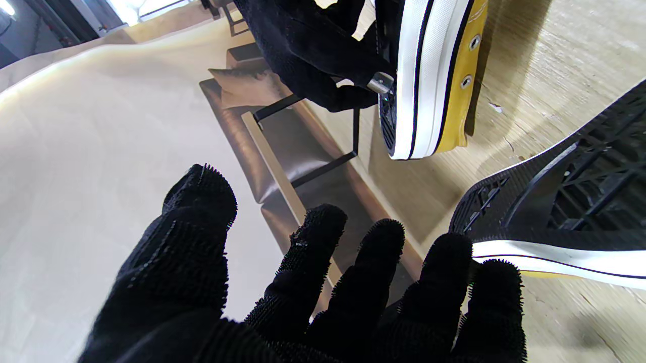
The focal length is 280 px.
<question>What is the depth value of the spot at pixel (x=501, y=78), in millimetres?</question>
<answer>182 millimetres or so.</answer>
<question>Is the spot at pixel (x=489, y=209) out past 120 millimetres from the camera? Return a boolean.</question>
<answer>true</answer>
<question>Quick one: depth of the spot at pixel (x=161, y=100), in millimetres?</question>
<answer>680 millimetres.</answer>
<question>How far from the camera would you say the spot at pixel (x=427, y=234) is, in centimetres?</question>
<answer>About 40.9 centimetres from the camera.</answer>
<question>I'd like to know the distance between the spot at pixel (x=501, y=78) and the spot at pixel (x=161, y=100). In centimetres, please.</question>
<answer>The distance is about 72.6 centimetres.</answer>
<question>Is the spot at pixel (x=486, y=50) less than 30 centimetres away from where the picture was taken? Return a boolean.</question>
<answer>true</answer>
